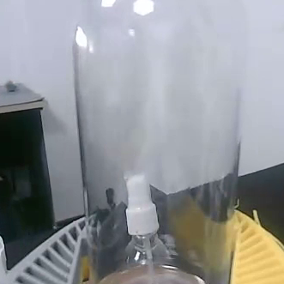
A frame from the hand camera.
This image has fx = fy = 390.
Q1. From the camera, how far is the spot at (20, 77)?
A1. ~5.2 feet

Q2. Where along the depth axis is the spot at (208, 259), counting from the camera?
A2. ~0.4 feet

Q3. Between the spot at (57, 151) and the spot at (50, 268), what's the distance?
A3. ~5.1 feet

